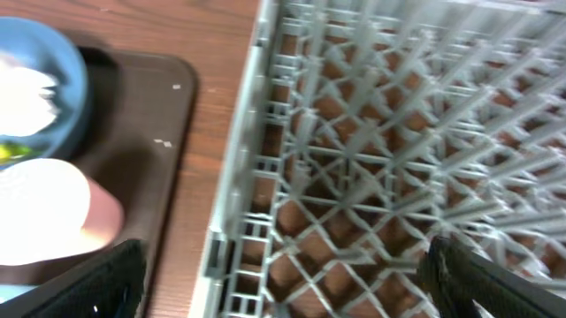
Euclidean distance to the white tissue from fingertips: 33 cm
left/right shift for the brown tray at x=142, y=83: 17 cm left
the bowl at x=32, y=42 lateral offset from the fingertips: 28 cm left
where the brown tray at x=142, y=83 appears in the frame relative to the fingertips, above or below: above
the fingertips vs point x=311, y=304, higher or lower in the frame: higher
